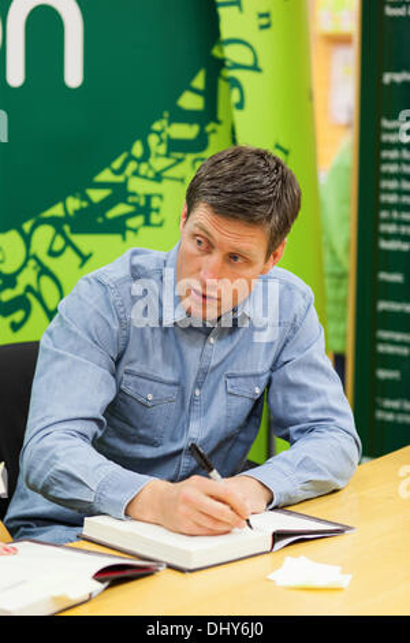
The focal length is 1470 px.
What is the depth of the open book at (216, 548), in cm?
197.0
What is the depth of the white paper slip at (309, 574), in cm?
187.9
